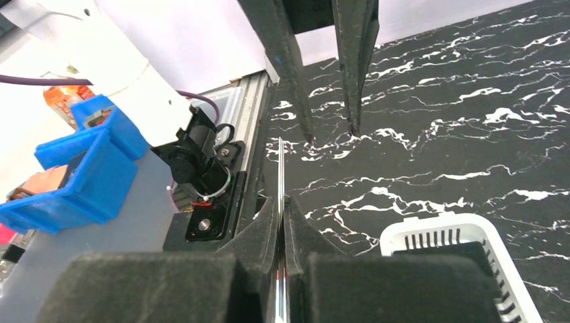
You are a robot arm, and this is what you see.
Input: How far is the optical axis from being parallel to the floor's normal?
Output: Approx. 46 deg.
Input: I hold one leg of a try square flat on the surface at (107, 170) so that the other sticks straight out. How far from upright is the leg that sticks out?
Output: Approx. 84 deg.
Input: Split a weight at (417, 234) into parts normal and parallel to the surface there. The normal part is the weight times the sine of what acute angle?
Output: Approx. 13 deg.
